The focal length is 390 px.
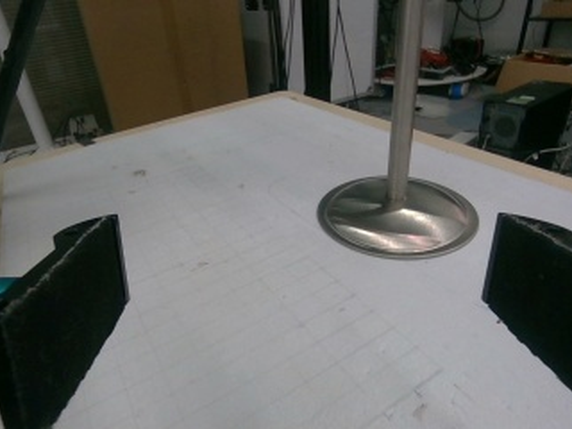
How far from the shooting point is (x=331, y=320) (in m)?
0.270

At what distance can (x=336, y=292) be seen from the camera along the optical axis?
0.964 feet

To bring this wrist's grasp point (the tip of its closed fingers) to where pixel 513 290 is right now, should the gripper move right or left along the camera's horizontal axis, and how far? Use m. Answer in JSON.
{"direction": "right", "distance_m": 0.046}

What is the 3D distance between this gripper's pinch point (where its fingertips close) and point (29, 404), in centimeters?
7.3

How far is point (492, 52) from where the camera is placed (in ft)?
11.444

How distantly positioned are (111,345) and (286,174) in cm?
28.6

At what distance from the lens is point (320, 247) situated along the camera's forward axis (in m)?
0.344

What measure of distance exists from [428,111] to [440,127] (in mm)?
344

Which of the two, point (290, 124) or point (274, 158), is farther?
point (290, 124)

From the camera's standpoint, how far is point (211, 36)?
80.67 inches

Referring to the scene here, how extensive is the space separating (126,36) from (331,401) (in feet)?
6.806

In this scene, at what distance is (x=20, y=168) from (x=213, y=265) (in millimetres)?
455

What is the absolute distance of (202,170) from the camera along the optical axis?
1.668 feet

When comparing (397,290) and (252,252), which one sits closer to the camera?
(397,290)

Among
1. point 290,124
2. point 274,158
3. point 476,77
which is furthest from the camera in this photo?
point 476,77

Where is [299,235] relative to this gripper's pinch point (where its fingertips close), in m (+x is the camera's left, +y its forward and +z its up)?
(-0.010, 0.250, -0.013)

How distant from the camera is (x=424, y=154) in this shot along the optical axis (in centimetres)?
49.4

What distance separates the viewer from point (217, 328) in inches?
10.66

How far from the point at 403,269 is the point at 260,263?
11.5 cm

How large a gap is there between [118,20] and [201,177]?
1740 mm

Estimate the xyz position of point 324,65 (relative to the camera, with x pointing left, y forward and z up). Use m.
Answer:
(-0.151, 1.564, 0.597)

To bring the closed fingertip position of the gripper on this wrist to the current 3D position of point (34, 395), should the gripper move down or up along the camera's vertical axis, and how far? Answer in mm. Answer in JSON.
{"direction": "down", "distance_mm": 21}

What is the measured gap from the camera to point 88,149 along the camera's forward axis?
633mm

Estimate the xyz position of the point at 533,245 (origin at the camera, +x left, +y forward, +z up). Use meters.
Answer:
(-0.048, 0.079, -0.006)

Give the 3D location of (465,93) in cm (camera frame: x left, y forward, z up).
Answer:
(-138.7, 308.9, 93.6)

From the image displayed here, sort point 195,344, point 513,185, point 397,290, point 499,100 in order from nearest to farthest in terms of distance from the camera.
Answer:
point 195,344
point 397,290
point 513,185
point 499,100

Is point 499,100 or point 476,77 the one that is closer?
point 499,100
